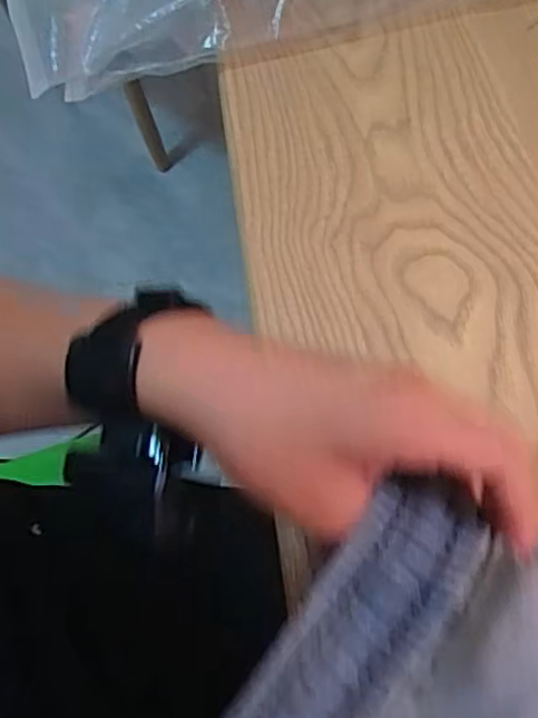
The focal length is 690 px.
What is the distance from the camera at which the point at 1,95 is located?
137.8 centimetres

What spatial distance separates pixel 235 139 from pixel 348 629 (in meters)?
0.265

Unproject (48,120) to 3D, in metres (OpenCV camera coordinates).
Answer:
(-0.427, -0.468, 1.338)

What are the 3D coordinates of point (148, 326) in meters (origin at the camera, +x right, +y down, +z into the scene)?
(-0.047, -0.015, 0.286)

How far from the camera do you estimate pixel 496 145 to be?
371 millimetres

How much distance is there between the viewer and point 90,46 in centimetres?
38.1

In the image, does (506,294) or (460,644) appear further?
(506,294)

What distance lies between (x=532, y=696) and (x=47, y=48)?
15.13 inches

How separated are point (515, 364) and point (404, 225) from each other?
0.307ft

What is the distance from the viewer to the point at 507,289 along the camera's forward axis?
0.345 metres

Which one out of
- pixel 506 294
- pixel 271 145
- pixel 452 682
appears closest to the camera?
pixel 452 682

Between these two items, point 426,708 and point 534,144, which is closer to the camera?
point 426,708

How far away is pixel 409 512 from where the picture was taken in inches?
10.24

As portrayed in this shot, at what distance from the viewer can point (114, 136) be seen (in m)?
1.292

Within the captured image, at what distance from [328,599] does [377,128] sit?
0.833 feet

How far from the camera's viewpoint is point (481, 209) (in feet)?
1.183

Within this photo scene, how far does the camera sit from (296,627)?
0.262 meters

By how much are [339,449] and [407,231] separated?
15.3 centimetres

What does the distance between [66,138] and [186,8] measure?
1027 millimetres

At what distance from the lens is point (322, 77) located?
403 mm

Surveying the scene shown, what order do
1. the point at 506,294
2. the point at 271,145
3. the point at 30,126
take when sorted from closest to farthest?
the point at 506,294
the point at 271,145
the point at 30,126

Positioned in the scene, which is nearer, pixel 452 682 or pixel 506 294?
pixel 452 682

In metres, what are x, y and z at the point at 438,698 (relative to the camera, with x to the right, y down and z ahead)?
(0.056, 0.107, 0.240)
